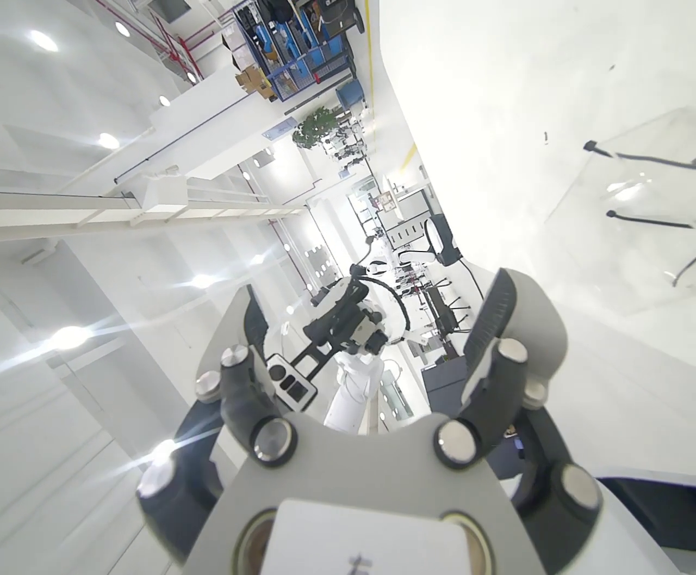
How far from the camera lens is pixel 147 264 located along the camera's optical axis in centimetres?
446.1

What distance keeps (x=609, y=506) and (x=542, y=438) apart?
385 mm

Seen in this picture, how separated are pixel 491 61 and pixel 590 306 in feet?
0.939

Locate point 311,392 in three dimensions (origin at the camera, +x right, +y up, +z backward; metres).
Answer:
(-0.058, -0.124, -0.241)

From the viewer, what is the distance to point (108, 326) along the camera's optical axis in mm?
3933

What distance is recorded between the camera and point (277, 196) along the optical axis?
22.645ft

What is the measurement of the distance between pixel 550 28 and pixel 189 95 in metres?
6.052

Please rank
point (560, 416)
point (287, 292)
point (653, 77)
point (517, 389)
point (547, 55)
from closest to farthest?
point (517, 389) < point (653, 77) < point (547, 55) < point (560, 416) < point (287, 292)

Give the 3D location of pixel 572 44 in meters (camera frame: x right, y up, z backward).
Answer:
(0.143, 0.157, -0.170)

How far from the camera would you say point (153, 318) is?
4.212 metres

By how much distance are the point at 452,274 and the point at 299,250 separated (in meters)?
4.686

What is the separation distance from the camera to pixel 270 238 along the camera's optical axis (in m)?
7.188

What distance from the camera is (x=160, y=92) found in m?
4.811

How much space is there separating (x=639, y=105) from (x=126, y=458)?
6300 mm

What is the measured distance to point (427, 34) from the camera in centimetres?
35.2

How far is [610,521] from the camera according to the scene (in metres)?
0.262

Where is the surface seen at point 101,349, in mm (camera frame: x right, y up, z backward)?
(-4258, -1291, -3869)

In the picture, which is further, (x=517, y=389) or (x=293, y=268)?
(x=293, y=268)

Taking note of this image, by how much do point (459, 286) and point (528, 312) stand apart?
4456 mm

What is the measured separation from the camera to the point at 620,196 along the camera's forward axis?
185 millimetres

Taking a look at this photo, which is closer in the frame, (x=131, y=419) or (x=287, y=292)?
(x=131, y=419)

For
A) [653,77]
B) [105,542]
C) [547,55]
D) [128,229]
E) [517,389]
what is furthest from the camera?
[128,229]
